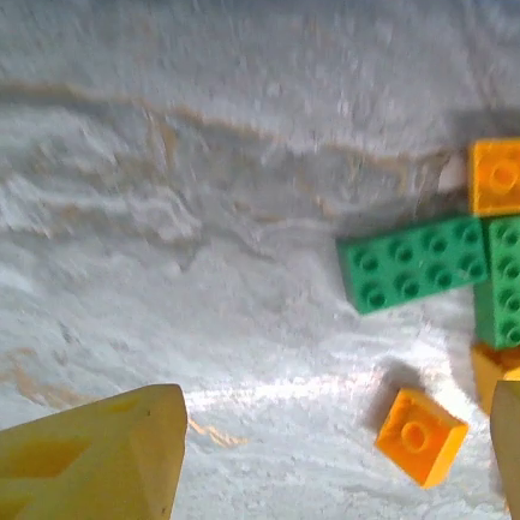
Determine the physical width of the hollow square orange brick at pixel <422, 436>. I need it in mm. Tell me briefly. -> Close to 35 mm.
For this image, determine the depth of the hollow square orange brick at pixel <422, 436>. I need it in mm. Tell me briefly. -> 219 mm, roughly.
